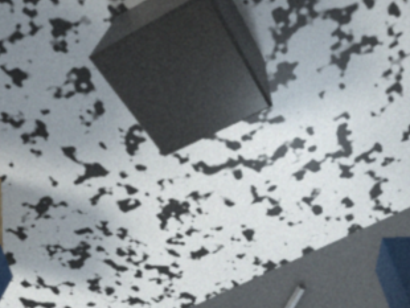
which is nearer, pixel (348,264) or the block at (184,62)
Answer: block at (184,62)
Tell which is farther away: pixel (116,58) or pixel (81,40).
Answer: pixel (81,40)
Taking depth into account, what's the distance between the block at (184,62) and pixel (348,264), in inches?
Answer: 7.1
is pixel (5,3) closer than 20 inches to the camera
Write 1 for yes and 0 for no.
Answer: 1
